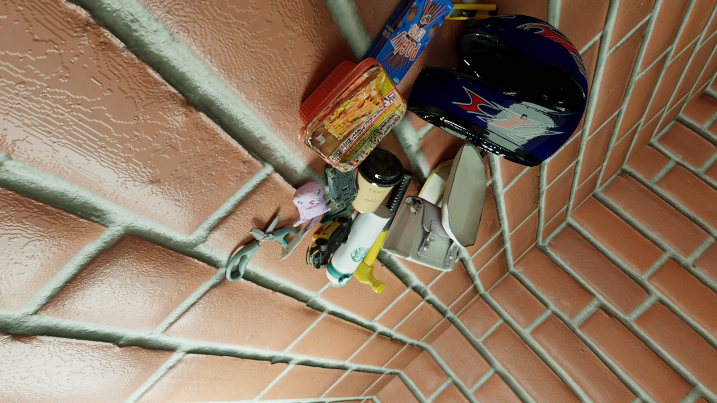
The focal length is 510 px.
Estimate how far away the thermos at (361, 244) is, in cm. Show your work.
Opposite edges: (382, 204), (330, 282)
Actual size across the line of sight: about 22.1 cm
Apparent size = sqrt((382 - 330)^2 + (282 - 204)^2) = 94 px
Distance = focal length * actual size / apparent size = 510 * 22.1 / 94 = 119.9 cm
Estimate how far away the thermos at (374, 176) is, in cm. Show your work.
Opposite edges: (393, 153), (352, 206)
Actual size across the line of sight: about 13.5 cm
Apparent size = sqrt((393 - 352)^2 + (206 - 153)^2) = 67 px
Distance = focal length * actual size / apparent size = 510 * 13.5 / 67 = 102.8 cm
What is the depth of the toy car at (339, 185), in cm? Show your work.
Opposite edges: (330, 165), (336, 210)
Actual size across the line of sight: about 8.8 cm
Apparent size = sqrt((336 - 330)^2 + (210 - 165)^2) = 45 px
Distance = focal length * actual size / apparent size = 510 * 8.8 / 45 = 99.7 cm
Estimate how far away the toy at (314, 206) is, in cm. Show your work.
Opposite edges: (293, 224), (330, 207)
Actual size across the line of sight: about 7.7 cm
Apparent size = sqrt((330 - 293)^2 + (224 - 207)^2) = 41 px
Distance = focal length * actual size / apparent size = 510 * 7.7 / 41 = 95.8 cm
